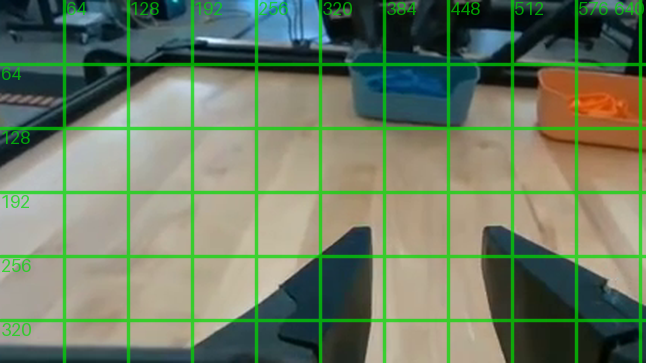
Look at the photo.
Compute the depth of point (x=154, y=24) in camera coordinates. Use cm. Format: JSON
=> {"result_cm": 445.9}
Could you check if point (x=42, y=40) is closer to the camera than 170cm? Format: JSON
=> {"result": false}
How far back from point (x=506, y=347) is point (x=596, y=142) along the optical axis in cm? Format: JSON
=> {"result_cm": 41.8}
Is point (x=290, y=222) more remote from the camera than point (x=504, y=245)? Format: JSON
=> {"result": true}
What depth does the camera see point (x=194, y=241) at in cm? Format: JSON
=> {"result_cm": 37.7}
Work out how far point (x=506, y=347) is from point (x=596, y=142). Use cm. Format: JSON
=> {"result_cm": 50.6}
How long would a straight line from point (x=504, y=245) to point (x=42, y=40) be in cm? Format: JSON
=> {"result_cm": 482.5}
